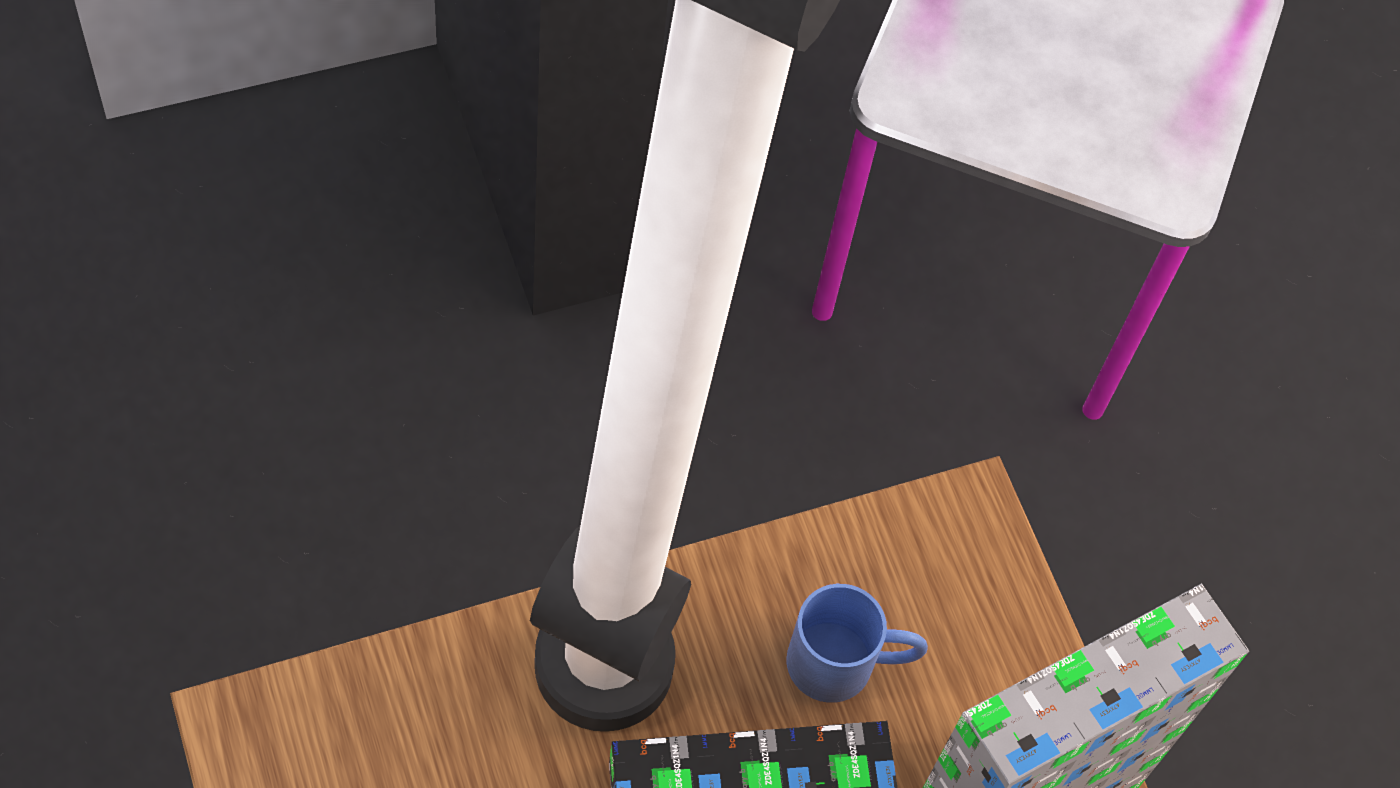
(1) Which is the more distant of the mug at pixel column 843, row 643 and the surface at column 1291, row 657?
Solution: the surface at column 1291, row 657
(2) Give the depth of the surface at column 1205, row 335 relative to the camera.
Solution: 3.00 m
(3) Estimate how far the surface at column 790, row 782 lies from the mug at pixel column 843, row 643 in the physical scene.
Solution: 0.15 m
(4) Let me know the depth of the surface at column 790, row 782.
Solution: 1.65 m
